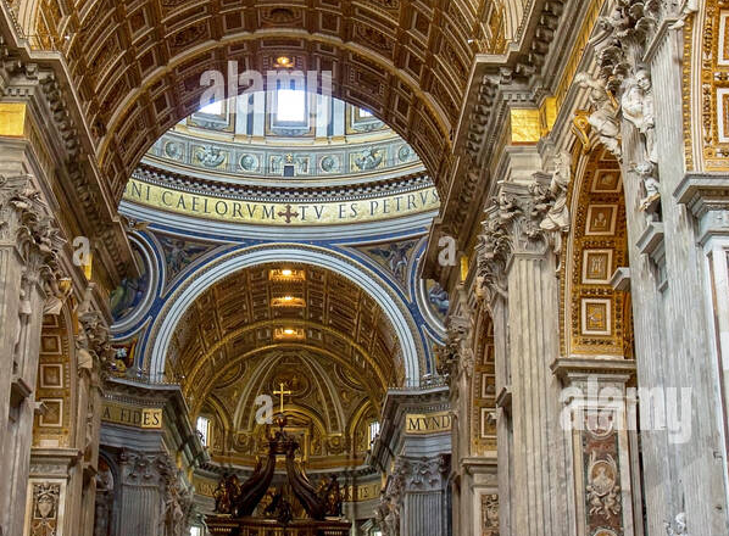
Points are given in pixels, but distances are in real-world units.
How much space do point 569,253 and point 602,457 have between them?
112 inches

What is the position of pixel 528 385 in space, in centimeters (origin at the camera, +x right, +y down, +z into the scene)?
(241, 172, 1963)

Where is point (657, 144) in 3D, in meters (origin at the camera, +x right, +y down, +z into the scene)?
(3.02, -1.29, 13.55)

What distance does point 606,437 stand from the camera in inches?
728

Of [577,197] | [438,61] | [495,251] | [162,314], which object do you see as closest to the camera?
[577,197]

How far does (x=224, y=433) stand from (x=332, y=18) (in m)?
33.0

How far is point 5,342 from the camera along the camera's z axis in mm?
19465

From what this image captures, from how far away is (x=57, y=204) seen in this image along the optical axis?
24.0 meters

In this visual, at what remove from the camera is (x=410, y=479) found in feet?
145

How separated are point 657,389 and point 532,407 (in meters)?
5.76

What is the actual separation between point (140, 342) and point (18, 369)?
77.8 ft

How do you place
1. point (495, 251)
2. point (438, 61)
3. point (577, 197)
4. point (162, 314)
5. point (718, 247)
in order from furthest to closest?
point (162, 314) → point (438, 61) → point (495, 251) → point (577, 197) → point (718, 247)

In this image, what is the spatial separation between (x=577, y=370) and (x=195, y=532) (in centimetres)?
4117

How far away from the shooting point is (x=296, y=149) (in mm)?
46938

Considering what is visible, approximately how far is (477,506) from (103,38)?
39.2 feet

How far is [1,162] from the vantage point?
20115 millimetres

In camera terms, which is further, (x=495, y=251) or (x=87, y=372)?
(x=87, y=372)

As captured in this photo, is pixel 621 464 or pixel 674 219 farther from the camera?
pixel 621 464

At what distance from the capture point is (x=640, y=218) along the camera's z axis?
14.5m

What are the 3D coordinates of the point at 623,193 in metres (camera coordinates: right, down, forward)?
(3.28, -0.97, 16.70)

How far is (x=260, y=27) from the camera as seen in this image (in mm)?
29260

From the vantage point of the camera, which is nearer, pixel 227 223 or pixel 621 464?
pixel 621 464

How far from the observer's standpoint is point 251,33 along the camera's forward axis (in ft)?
96.3
